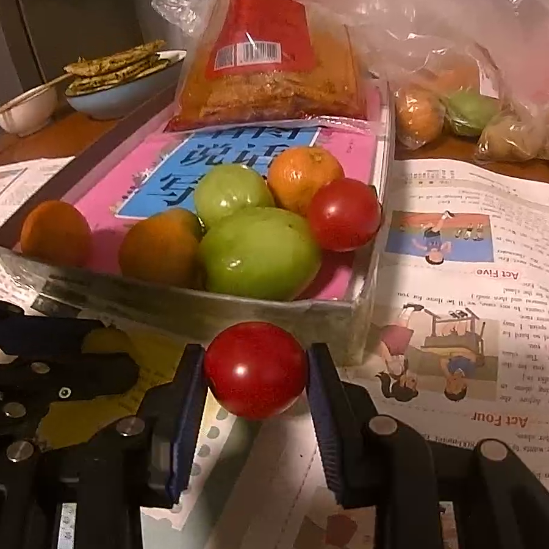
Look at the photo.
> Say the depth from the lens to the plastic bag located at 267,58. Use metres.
~0.278 metres
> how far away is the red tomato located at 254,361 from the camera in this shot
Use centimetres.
~10.7 centimetres
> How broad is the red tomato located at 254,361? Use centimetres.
~3.1 centimetres
